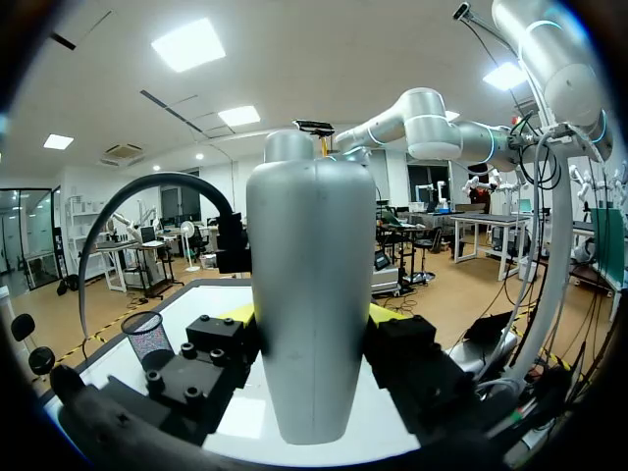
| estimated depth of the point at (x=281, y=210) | 7.2 centimetres |
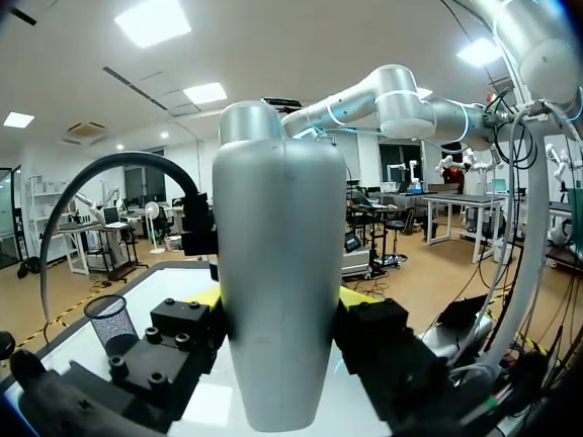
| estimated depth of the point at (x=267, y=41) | 175.3 centimetres |
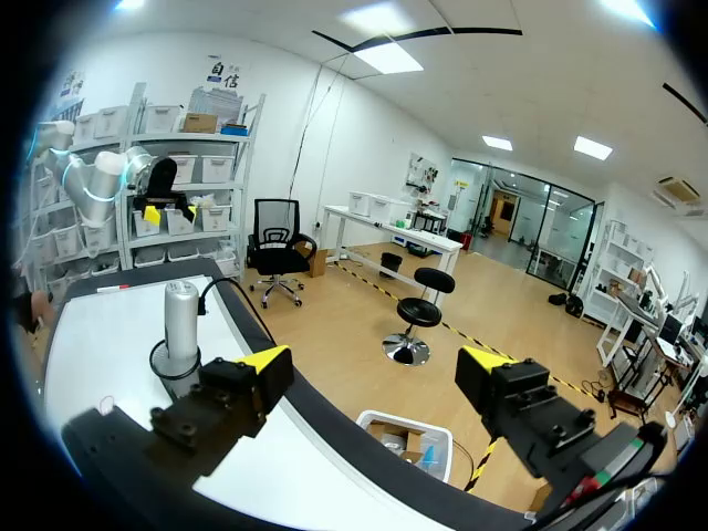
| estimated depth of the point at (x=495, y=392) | 6.6 centimetres |
